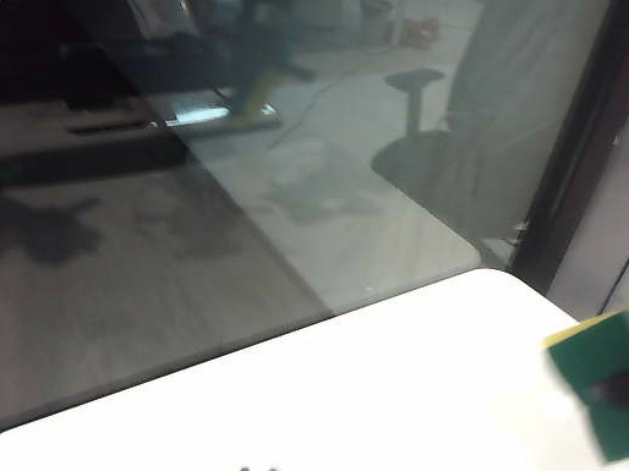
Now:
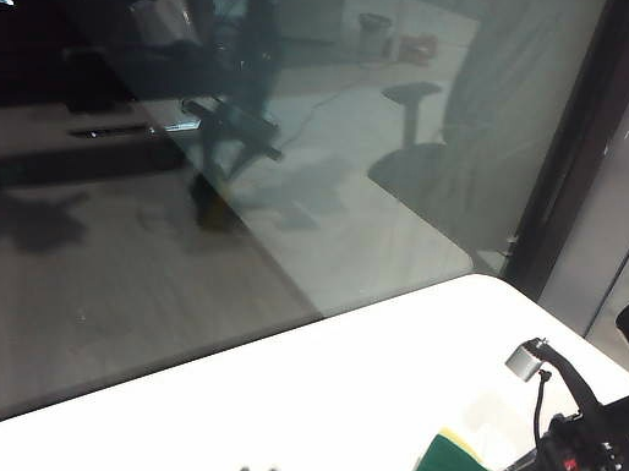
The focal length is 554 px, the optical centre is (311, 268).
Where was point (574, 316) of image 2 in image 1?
[585, 306]
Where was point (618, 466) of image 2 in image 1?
moved
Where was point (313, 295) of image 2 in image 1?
[323, 293]
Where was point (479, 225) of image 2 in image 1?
[487, 216]
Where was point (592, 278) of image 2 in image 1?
[603, 266]
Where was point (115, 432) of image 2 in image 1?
[125, 437]
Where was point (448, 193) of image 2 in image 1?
[455, 184]
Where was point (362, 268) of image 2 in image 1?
[371, 263]
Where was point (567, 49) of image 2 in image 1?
[572, 33]
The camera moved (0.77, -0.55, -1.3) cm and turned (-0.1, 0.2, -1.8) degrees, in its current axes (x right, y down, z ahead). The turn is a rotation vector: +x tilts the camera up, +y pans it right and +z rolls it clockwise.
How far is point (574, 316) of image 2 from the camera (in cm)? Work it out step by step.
Same point in image 1: (585, 306)
Lens distortion: small
Corrected for the turn = (585, 306) rotated by (0.1, -0.2, 1.8) degrees = (581, 314)
Parallax in x = 581 - 574 = 7 px, too small to triangulate
Estimated depth ≈ 105.8 cm
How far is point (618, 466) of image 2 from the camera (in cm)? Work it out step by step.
Same point in image 1: it moved, so can't triangulate
Estimated depth ≈ 42.1 cm
